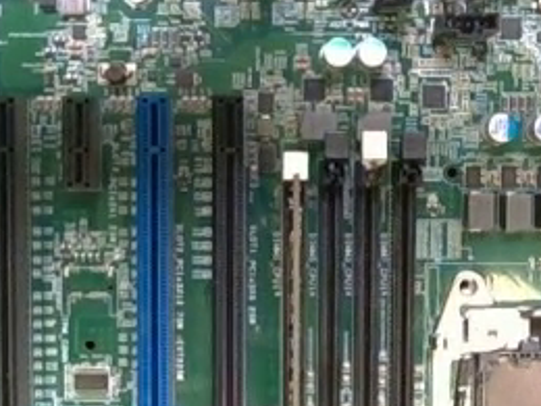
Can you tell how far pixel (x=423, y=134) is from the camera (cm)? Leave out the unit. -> 21.9
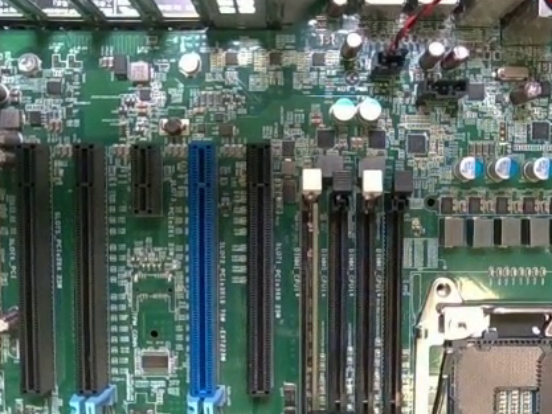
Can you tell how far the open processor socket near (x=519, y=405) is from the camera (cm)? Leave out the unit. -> 19.0
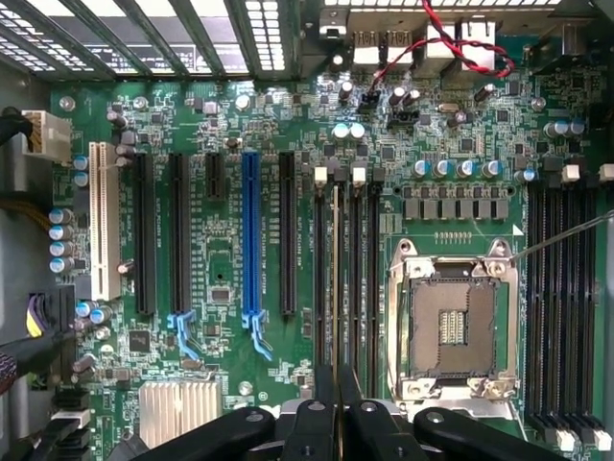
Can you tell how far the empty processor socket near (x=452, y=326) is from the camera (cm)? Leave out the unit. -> 22.1
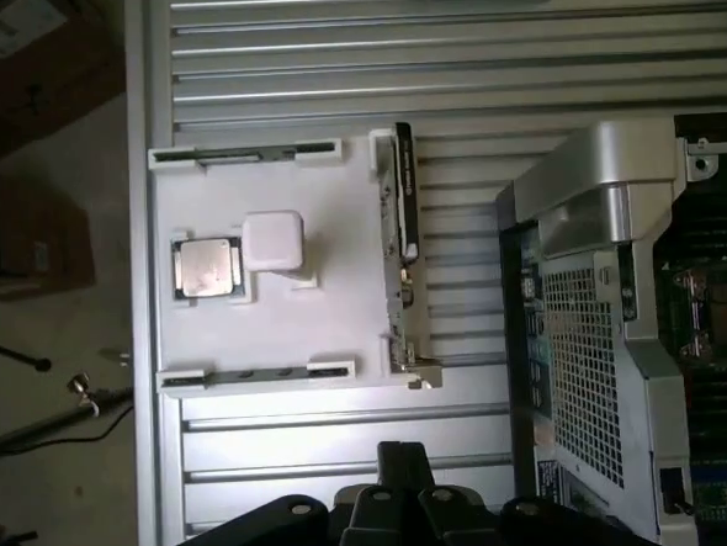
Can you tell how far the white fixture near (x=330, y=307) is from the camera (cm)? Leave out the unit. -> 37.6
